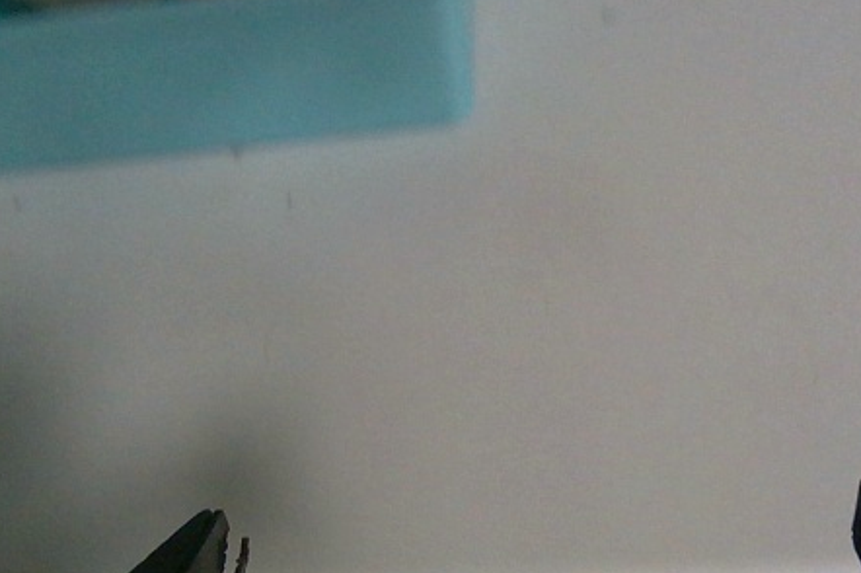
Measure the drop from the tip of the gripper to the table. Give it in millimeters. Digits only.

210

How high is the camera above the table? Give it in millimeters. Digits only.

310

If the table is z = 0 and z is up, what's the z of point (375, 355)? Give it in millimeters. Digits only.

0

